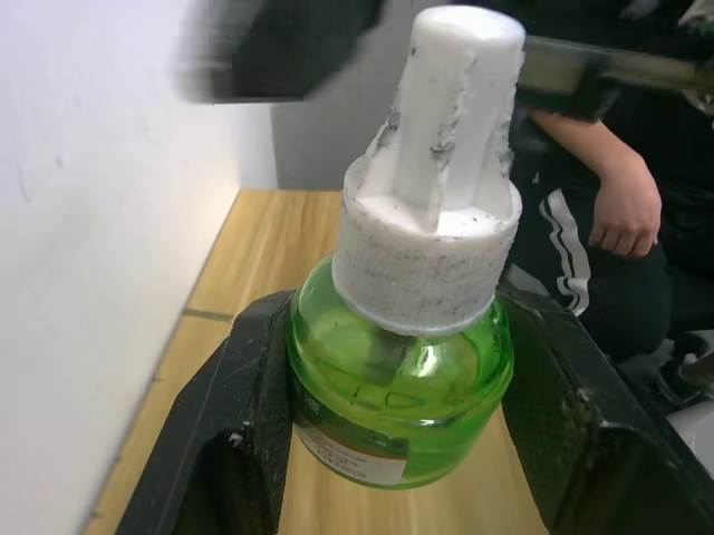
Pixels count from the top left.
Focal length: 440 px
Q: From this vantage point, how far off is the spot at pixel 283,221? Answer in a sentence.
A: The spot at pixel 283,221 sits about 526 millimetres away.
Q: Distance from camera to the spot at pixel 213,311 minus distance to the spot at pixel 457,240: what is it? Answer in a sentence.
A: That's about 355 millimetres.
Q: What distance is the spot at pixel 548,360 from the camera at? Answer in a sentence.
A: The camera is 67 millimetres from the spot at pixel 548,360.
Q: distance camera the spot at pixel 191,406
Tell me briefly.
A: Close to 61 millimetres.
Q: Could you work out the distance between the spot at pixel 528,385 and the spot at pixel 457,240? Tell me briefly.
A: Approximately 32 millimetres.
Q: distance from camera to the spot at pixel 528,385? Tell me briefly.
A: 72 millimetres, roughly.
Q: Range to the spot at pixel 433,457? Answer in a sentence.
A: The camera is 73 millimetres from the spot at pixel 433,457.
